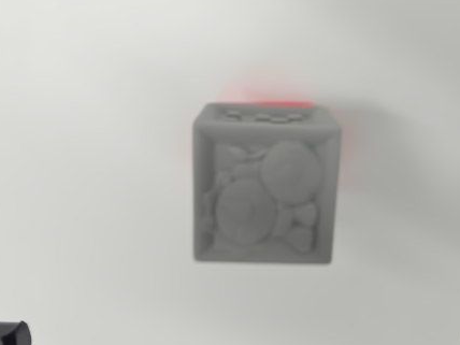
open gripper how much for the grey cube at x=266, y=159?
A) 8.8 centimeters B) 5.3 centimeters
B)
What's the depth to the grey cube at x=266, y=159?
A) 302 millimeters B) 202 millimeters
B)
